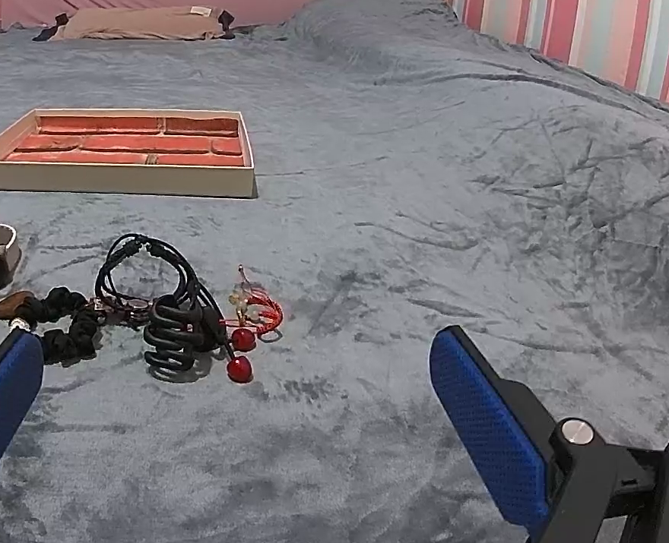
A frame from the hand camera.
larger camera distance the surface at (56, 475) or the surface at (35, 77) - The surface at (35, 77)
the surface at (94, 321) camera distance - 28 cm
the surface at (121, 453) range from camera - 22 cm
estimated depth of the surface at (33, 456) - 20 cm
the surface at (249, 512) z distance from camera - 21 cm
